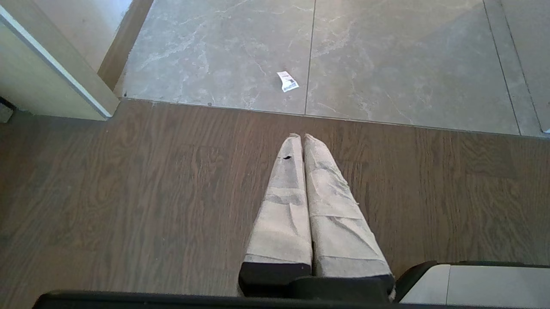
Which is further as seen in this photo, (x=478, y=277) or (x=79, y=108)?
(x=79, y=108)

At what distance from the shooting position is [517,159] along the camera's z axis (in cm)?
77.2

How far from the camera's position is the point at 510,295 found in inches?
15.80

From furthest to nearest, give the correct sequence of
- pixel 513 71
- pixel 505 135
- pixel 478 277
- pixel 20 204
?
pixel 513 71
pixel 505 135
pixel 20 204
pixel 478 277

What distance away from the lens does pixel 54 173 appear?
770 mm

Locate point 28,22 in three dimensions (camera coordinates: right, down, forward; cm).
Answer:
(-48.8, -27.5, 55.5)

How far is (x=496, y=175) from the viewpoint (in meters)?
0.75

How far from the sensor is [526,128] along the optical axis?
0.81 meters

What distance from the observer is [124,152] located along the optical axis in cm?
79.4

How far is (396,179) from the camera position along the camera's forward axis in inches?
29.78

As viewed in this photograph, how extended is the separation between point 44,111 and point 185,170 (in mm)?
477

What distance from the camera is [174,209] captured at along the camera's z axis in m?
0.72

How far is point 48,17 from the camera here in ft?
2.14

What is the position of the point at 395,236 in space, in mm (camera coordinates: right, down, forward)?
(305, 192, 696)

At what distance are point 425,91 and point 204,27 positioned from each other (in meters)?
0.79

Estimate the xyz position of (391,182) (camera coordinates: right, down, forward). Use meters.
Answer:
(0.318, 0.062, 0.752)

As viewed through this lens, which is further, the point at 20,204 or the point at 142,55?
the point at 142,55

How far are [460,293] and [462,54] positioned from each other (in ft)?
2.78

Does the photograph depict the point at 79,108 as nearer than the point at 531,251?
No

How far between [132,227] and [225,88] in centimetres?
48.7

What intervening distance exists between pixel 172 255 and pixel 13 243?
40.0 cm

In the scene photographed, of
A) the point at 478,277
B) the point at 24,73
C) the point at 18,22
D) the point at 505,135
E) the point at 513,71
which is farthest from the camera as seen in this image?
the point at 513,71

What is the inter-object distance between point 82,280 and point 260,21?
960 millimetres
